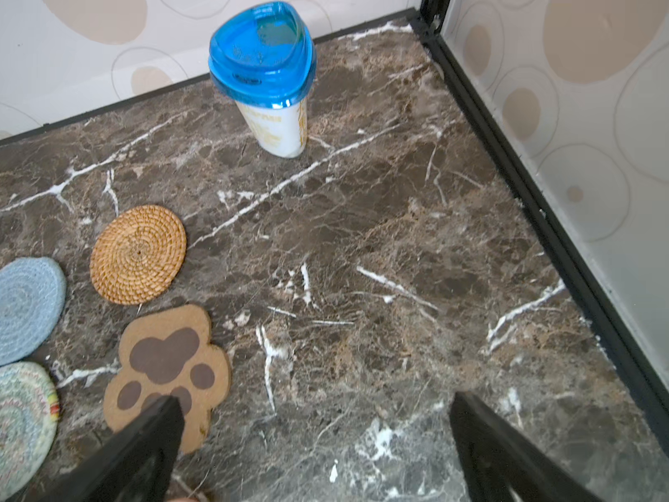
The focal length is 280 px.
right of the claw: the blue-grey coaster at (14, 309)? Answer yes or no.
No

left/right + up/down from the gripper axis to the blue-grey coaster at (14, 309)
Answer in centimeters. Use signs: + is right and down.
[-31.9, 9.7]

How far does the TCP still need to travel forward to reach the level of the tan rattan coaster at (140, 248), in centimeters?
21.2

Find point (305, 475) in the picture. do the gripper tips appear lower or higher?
Higher

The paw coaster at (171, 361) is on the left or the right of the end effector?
left

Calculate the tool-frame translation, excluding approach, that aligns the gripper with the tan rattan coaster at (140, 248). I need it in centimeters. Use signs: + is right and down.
[-19.5, 4.9]

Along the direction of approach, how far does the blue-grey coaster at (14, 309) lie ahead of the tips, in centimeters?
17.3

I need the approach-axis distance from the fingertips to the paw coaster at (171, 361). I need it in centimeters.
13.0

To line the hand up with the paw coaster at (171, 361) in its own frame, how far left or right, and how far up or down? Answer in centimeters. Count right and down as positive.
[-13.8, 11.9]

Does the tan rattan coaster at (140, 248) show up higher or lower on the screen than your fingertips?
Higher

